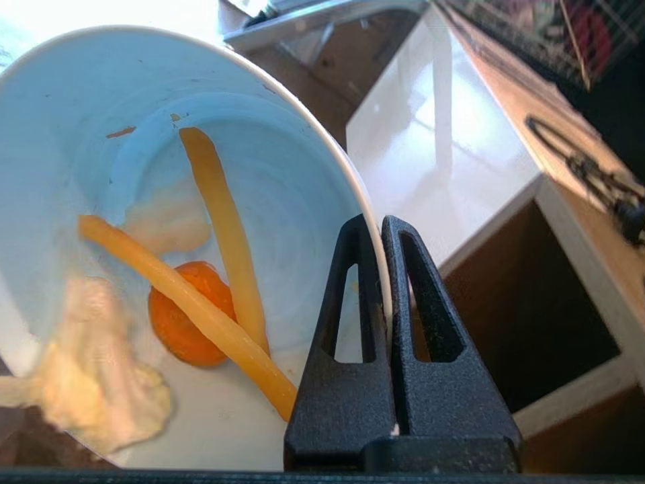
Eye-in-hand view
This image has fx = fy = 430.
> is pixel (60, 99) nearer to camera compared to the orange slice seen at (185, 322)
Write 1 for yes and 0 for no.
1
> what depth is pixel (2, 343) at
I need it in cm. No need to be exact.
13
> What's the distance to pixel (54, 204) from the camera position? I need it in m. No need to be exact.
0.14
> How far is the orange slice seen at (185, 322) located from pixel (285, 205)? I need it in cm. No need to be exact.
5
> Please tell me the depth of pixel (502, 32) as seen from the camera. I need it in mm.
769
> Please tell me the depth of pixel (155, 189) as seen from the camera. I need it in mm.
154
